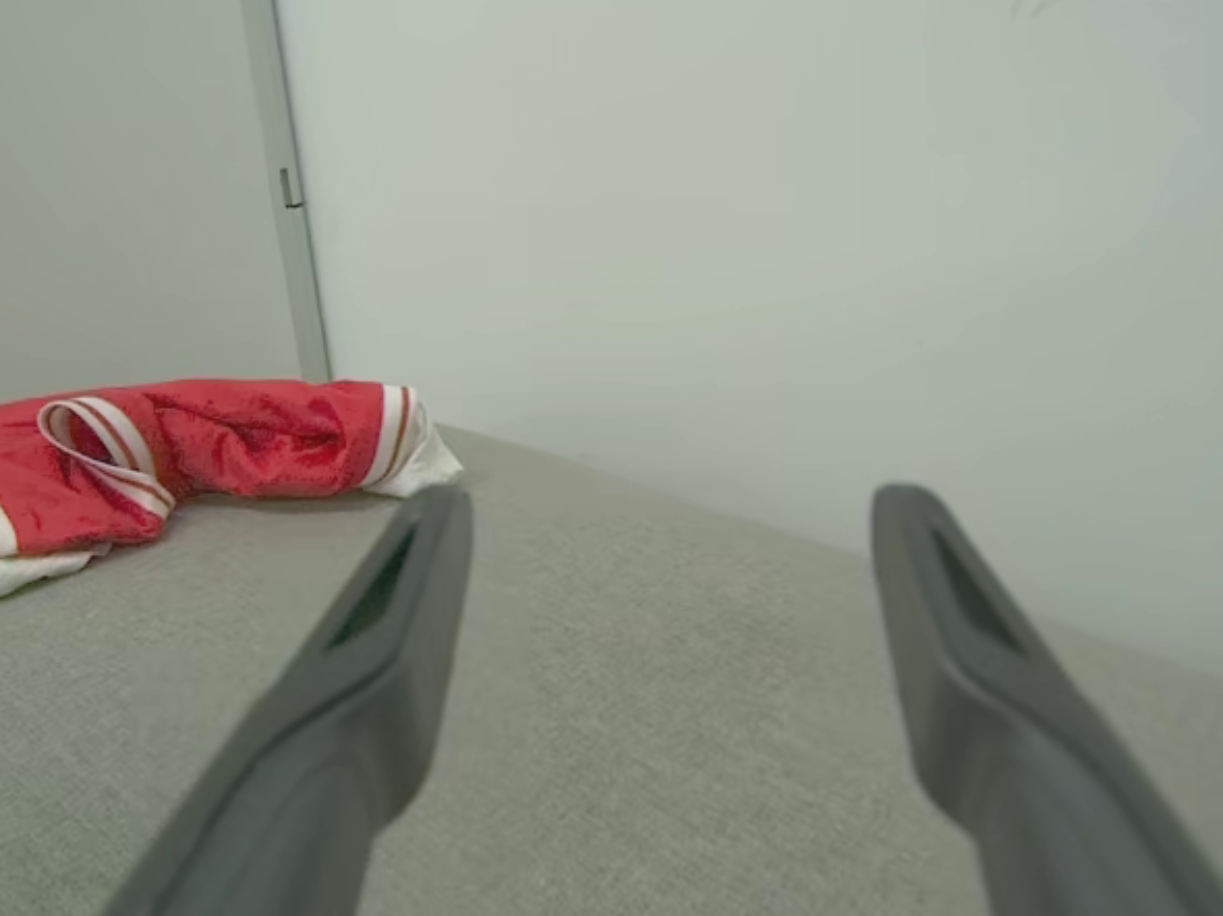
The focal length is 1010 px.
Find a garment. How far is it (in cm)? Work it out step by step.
Pixel: (48, 479)
Edges: (96, 392), (134, 541)
Span in the image = √((134 − 96)² + (541 − 392)²) = 154 px
Physical span ≈ 7.4 cm
Depth = focal length × physical span / span in the image = 1010 × 7.4 / 154 = 48.5 cm
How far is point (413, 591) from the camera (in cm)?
9.1
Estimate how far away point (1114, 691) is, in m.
0.39
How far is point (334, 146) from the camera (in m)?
0.90
